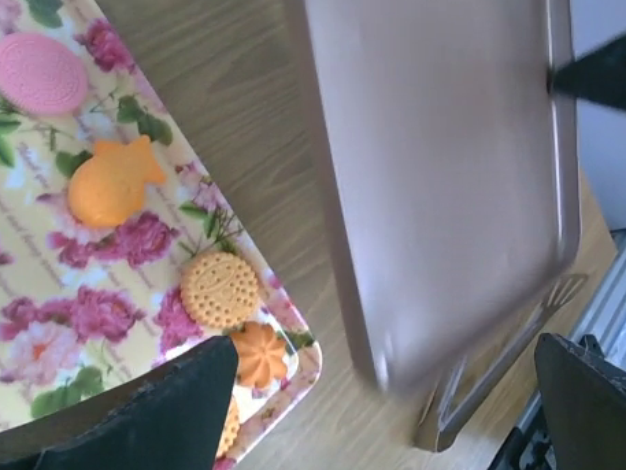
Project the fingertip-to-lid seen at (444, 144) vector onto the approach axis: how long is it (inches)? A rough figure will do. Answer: 4 inches.
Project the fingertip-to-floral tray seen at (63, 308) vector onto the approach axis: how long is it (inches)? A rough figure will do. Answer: 3 inches.
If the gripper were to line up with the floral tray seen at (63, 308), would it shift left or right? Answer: Left.
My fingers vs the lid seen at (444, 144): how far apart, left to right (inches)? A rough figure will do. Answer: Right 1 inch.
